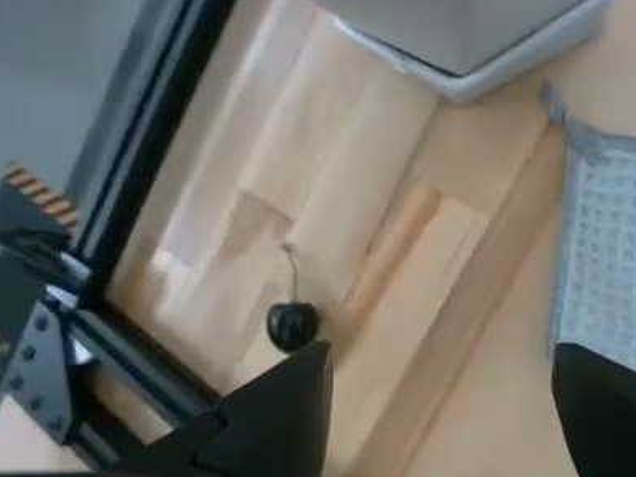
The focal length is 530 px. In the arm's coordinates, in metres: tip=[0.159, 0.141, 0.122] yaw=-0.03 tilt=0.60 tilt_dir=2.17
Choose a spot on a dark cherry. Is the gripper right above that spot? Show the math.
Dark cherry: pixel (294, 326)
Where the gripper would land: (538, 350)
Error right in the image ≈ -0.114 m
Error up in the image ≈ 0.013 m
Image right, in the arm's axes = (cos(yaw), sin(yaw)) = (cos(-0.03), sin(-0.03)) = (1.000, -0.030)
Image up, in the arm's axes = (-sin(yaw), cos(yaw)) = (0.030, 1.000)
Move = error right * image right + error up * image up = -0.114 * (1.000, -0.030) + 0.013 * (0.030, 1.000) = (-0.114, 0.016) m
New position = tip + move = (0.159, 0.141) + (-0.114, 0.016) = (0.045, 0.157) m
Length of the move = sqrt((-0.114)^2 + 0.016^2) = 0.115 m
Lined up (within 0.02 m)? 0.115 >= 0.02, so no
